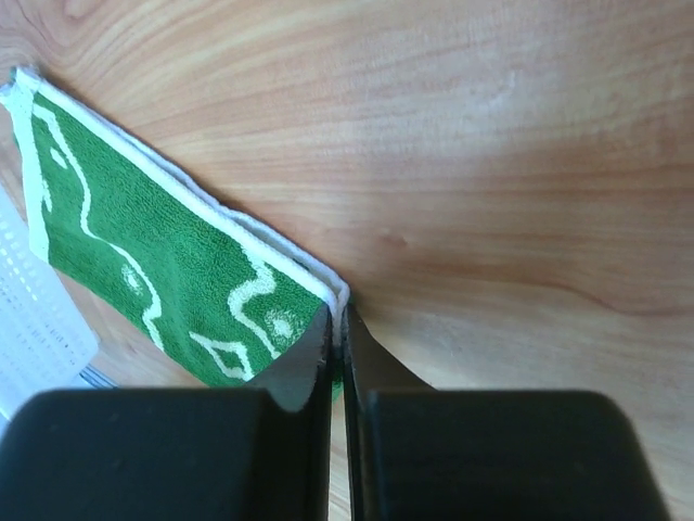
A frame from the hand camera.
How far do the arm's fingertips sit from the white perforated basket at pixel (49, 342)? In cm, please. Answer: around 41.8 cm
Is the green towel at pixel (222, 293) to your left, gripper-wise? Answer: yes
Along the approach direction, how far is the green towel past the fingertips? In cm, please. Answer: around 2.4 cm
